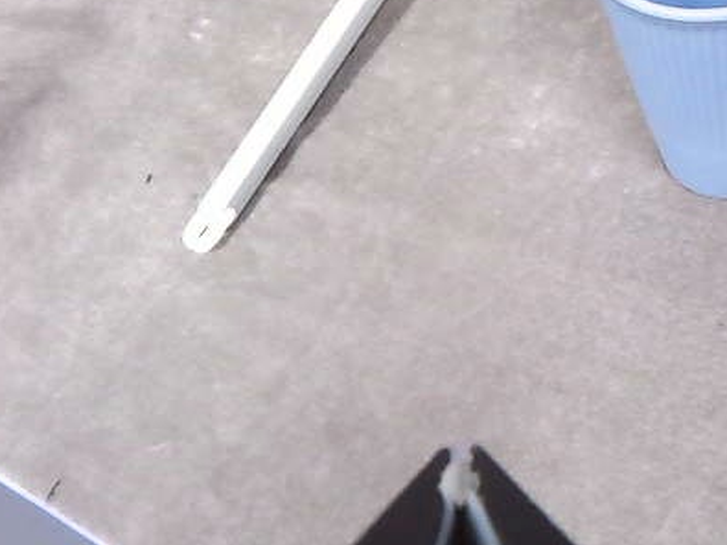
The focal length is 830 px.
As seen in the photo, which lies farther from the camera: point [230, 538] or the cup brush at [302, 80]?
the cup brush at [302, 80]
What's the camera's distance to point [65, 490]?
36.1 centimeters
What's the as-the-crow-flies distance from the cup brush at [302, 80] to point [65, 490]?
20.9 centimeters
